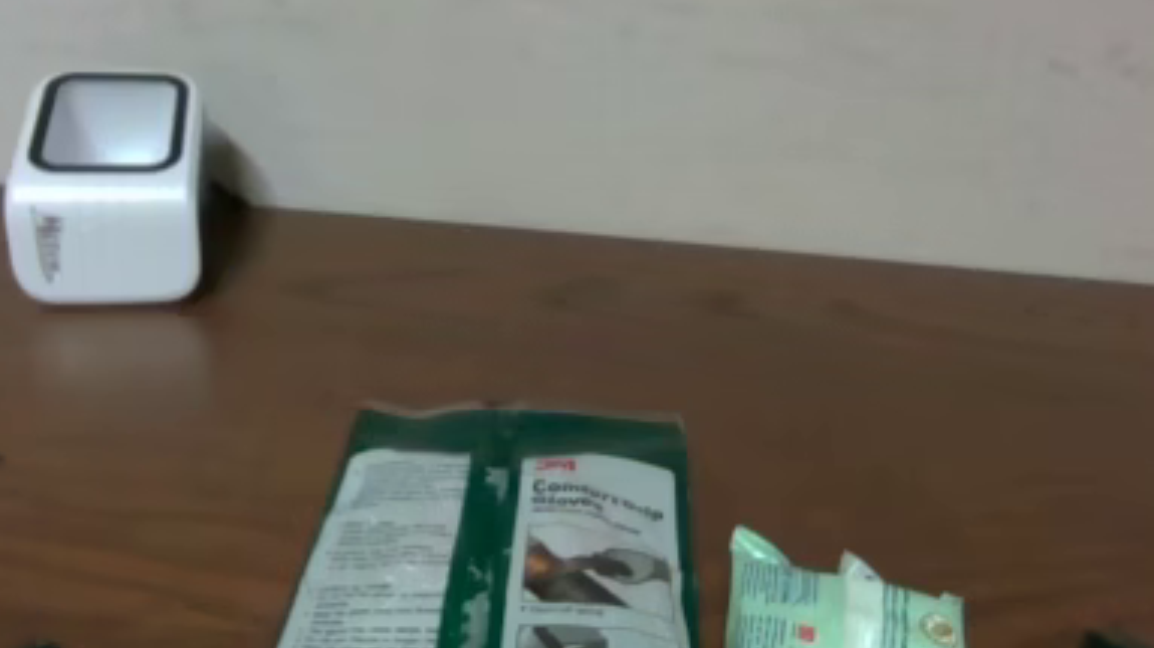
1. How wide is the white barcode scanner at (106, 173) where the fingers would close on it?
Close to 8.9 centimetres.
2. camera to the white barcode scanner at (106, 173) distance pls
It's about 46.8 centimetres away.
